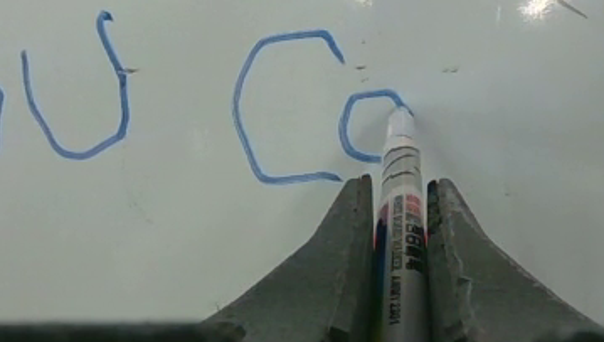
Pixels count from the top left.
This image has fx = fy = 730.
- Find the depth of the marker located at 401,277. Answer in centimeters.
= 11.3
- I need to know: is point 63,310 over 20 centimetres from the camera?
= Yes.
- So how far away from us is point 69,191 in this picture? Answer in centimeters.
= 25.0
